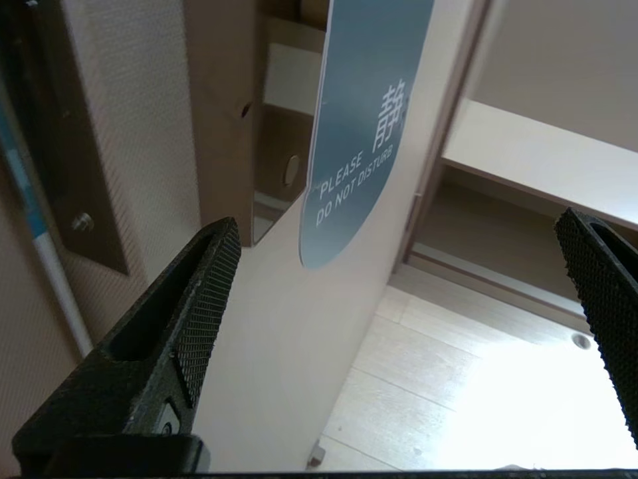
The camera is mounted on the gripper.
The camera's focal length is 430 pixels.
(1) Looking at this photo, is the spot at (375,40) farther from the camera than the spot at (373,333)? (Y/N)
Solution: N
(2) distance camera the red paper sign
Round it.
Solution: The camera can't see the red paper sign from here.
(3) Distance of the spot at (509,303) from the lens? Round it.
Solution: about 130 centimetres
(4) Where in the image can you see a sign?
Solution: (354,139)
